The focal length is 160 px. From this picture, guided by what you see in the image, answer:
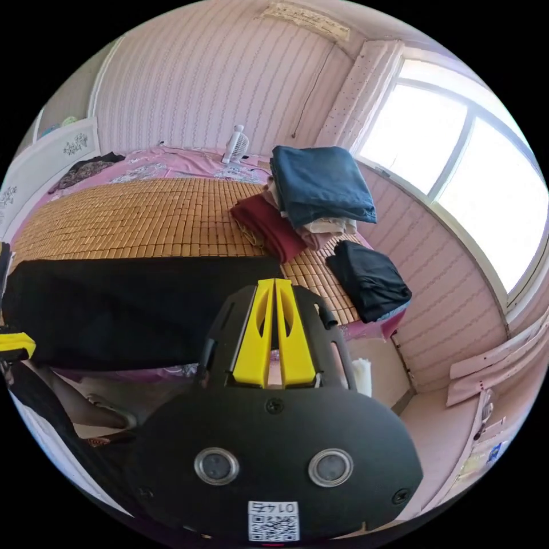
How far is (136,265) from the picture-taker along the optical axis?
31.4 centimetres

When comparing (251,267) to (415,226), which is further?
(415,226)

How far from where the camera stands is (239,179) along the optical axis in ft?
2.905

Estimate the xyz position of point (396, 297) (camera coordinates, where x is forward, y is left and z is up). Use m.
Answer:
(0.466, -0.420, -0.064)

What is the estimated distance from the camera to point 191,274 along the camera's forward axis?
14.01 inches

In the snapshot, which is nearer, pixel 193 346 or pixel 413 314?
pixel 193 346

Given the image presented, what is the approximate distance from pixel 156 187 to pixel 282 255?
71.5 centimetres

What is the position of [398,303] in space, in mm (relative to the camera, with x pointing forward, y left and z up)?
(469, -436, -85)

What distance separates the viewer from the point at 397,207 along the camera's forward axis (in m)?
1.029

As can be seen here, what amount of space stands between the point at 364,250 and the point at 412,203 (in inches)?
36.69

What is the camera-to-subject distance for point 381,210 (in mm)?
1166

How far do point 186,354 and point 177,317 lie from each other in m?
0.078

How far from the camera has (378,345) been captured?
1054 millimetres

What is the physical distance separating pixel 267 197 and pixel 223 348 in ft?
1.612

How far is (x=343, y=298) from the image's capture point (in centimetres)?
45.6

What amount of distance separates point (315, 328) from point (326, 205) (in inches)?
15.13

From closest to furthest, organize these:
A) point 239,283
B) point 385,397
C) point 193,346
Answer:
point 193,346, point 239,283, point 385,397

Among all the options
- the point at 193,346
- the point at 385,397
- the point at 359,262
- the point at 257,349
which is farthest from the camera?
the point at 385,397

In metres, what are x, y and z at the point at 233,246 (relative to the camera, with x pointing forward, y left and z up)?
(0.457, 0.128, 0.096)

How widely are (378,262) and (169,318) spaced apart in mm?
682

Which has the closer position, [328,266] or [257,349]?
[257,349]

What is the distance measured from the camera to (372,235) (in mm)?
1296

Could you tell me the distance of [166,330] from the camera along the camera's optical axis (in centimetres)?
26.3
